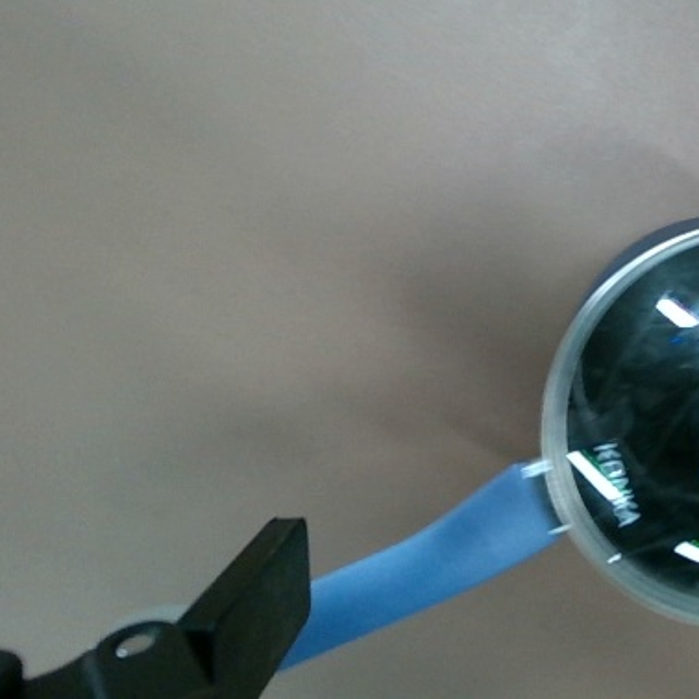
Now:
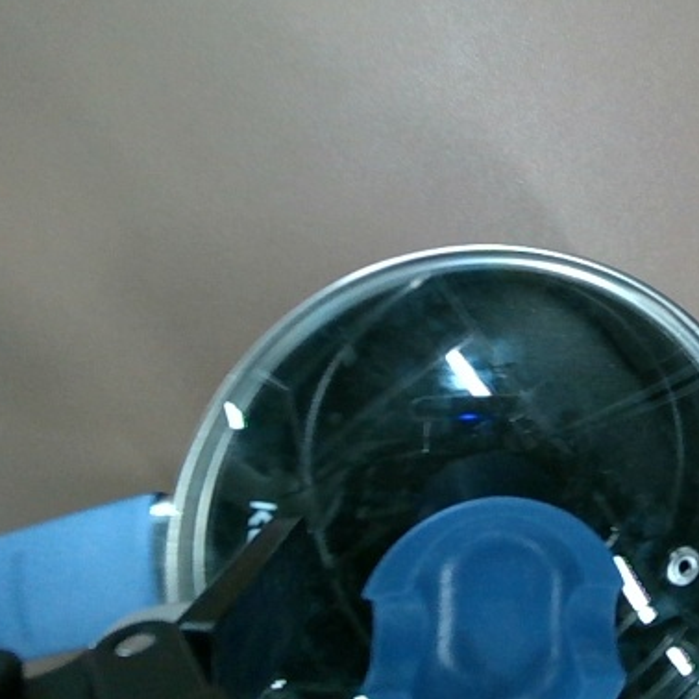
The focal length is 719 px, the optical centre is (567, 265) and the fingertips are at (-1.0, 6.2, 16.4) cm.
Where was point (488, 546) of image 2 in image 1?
out of view
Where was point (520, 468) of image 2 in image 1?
out of view
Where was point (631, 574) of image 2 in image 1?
out of view
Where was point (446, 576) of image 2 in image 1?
out of view
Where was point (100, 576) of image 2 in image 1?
[513, 518]
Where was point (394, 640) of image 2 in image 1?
out of view
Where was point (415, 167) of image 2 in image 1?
[584, 178]
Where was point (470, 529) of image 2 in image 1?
out of view
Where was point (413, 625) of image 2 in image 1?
out of view
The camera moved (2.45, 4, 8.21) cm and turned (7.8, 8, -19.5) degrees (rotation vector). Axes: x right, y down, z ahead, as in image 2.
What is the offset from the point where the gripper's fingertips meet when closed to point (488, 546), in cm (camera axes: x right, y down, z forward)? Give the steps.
Match in image 1: out of view, so can't triangulate
Depth by eye ≈ 15.9 cm
Right of the camera = (x - centre x) × depth / focal length = (488 - 567) × 15.9 / 719 = -1.7 cm
Down from the camera = (y - centre y) × depth / focal length = (546 - 265) × 15.9 / 719 = 6.2 cm
From the fingertips = (right, down, depth) - fingertips = (-1.7, 6.2, 15.9) - (-1.0, 6.2, 16.4) = (-0.7, 0.0, -0.5) cm
If I closed now, would that point be between the fingertips? yes
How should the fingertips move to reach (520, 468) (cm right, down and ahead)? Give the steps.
Match in image 1: out of view, so can't triangulate
Depth by eye ≈ 19.9 cm
Right of the camera = (x - centre x) × depth / focal length = (520 - 567) × 19.9 / 719 = -1.3 cm
Down from the camera = (y - centre y) × depth / focal length = (468 - 265) × 19.9 / 719 = 5.6 cm
From the fingertips = (right, down, depth) - fingertips = (-1.3, 5.6, 19.9) - (-1.0, 6.2, 16.4) = (-0.3, -0.6, 3.5) cm
If I closed now, would that point be between the fingertips? no
